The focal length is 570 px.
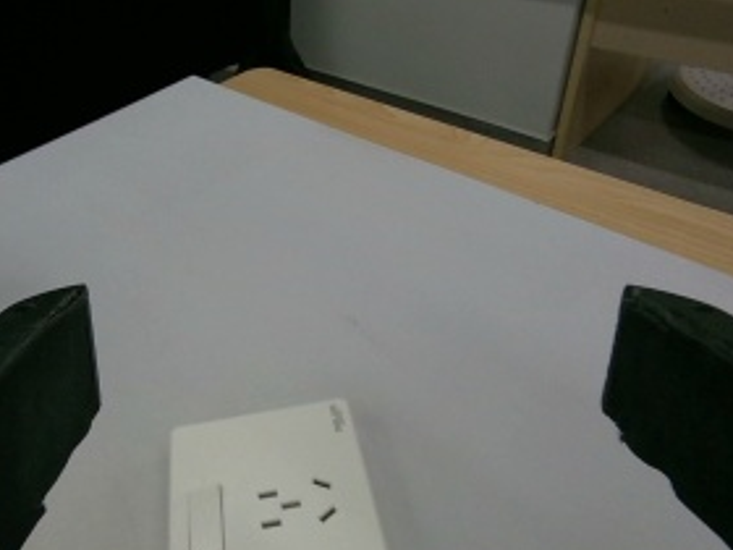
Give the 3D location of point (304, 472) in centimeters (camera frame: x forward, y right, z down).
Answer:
(24.3, -2.7, 8.5)

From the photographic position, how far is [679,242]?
1.394ft

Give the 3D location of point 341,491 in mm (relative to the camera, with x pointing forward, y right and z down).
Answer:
(238, -11, 90)

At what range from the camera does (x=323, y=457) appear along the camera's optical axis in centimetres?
24.9

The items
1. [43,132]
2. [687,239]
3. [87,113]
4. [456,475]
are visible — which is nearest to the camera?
[456,475]

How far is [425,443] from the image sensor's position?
28.3 centimetres

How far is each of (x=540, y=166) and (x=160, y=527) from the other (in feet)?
1.324

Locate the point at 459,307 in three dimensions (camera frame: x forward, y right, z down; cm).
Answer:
(35.1, 5.4, 2.0)

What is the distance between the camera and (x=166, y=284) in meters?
0.366

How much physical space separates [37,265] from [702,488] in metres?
0.408

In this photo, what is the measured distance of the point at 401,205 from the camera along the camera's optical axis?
1.408 feet

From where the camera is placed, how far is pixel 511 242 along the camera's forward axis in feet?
1.304

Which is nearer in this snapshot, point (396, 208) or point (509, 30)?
point (396, 208)

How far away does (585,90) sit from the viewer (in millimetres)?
1512

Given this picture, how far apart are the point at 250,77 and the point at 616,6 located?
1.031 meters

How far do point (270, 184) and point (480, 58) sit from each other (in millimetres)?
1240

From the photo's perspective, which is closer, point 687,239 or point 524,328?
point 524,328

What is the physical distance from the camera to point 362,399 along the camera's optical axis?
30.1 centimetres

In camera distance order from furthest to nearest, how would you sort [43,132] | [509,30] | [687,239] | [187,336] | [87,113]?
[509,30]
[87,113]
[43,132]
[687,239]
[187,336]

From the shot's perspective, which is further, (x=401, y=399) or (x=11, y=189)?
(x=11, y=189)

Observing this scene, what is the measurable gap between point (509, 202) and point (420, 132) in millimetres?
153

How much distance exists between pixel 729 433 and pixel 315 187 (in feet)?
1.288

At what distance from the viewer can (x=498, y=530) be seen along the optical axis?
0.829 feet
